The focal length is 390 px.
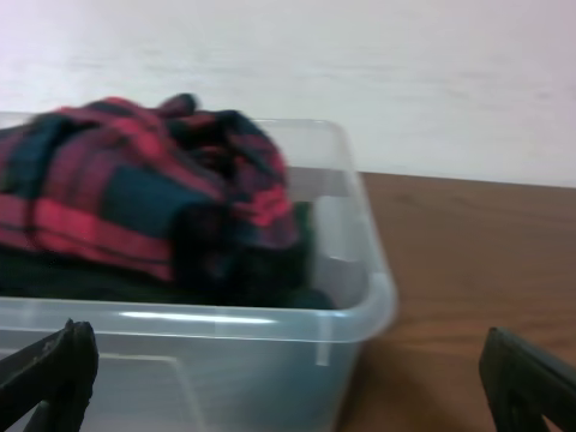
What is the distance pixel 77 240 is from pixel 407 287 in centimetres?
30.5

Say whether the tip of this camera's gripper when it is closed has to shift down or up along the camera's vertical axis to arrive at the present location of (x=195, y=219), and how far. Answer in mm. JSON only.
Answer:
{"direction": "up", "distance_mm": 33}

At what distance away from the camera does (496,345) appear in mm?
90

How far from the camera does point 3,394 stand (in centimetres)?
6.5

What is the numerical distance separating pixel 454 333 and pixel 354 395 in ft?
0.364

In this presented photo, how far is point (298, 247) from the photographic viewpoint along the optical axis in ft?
0.734

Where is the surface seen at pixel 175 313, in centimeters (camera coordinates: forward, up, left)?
(15.9, -4.0, 4.6)

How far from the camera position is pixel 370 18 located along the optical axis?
19.76 inches

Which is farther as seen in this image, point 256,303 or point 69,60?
point 69,60

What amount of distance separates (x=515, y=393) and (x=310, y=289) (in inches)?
7.10

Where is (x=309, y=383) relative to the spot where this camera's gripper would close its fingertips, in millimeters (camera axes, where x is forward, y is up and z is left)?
(97, -48, -11)

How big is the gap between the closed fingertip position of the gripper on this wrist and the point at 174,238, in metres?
0.081

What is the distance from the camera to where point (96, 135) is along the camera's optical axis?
17.7cm

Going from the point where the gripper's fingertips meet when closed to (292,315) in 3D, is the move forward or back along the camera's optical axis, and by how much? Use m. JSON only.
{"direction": "forward", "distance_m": 0.063}

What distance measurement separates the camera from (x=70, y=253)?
0.173m

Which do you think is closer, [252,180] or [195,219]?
[195,219]

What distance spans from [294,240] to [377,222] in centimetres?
28.8

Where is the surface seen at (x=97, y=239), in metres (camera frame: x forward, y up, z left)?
(0.163, -0.010, 0.080)

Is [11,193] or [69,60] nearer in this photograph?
[11,193]

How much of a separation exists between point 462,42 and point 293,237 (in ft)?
1.419

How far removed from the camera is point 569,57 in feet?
1.638

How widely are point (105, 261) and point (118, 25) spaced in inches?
19.70

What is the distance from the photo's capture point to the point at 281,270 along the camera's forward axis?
0.756ft

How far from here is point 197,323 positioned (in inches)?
6.21

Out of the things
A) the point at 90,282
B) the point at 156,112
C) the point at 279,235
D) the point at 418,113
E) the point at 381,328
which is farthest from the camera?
the point at 418,113

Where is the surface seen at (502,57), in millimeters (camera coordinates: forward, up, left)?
(508, 210, -282)

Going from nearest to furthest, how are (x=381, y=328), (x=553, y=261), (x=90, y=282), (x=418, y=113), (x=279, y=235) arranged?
1. (x=381, y=328)
2. (x=90, y=282)
3. (x=279, y=235)
4. (x=553, y=261)
5. (x=418, y=113)
